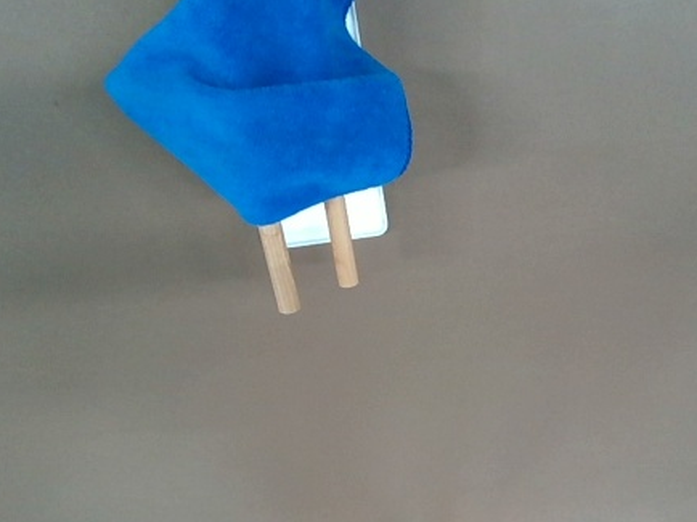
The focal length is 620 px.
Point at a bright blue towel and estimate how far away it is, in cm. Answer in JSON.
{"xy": [251, 82], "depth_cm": 34.6}
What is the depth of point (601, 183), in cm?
53.4
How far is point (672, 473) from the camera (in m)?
0.71
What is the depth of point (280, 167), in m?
0.36
